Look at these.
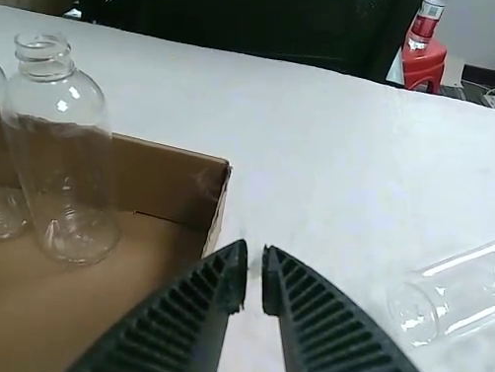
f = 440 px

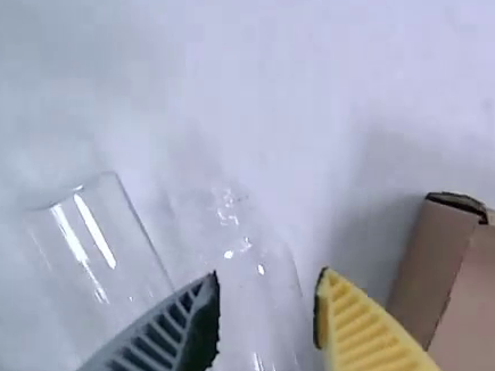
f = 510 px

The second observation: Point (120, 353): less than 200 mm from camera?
Yes.
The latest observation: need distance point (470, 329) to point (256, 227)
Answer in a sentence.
It comes to 107 mm.
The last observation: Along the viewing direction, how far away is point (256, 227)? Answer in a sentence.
I'd estimate 218 mm.
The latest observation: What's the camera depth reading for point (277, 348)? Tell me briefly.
220 mm from the camera.
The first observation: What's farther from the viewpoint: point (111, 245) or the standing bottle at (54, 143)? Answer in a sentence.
Point (111, 245) sits farther back.
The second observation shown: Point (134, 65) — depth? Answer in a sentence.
I'd estimate 212 mm.
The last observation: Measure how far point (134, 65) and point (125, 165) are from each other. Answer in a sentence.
It's about 41 mm.
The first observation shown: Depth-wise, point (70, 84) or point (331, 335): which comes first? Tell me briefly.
Point (331, 335), it seems.
